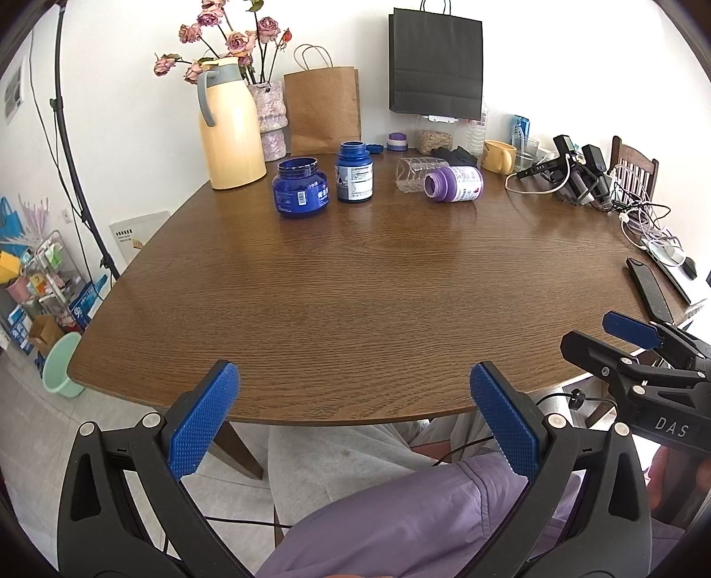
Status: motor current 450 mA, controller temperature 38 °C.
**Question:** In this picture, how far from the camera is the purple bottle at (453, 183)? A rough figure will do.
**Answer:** 0.41 m

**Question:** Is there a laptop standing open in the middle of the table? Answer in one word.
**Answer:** No

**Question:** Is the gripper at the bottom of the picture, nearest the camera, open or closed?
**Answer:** It is open.

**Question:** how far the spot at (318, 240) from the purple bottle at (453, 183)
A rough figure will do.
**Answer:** 0.24 m

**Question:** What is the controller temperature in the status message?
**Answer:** The controller temperature is 38 °C.

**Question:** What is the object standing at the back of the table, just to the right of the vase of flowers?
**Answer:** a brown paper bag

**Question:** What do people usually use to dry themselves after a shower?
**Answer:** a towel

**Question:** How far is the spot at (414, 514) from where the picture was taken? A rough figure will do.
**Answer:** 0.15 m

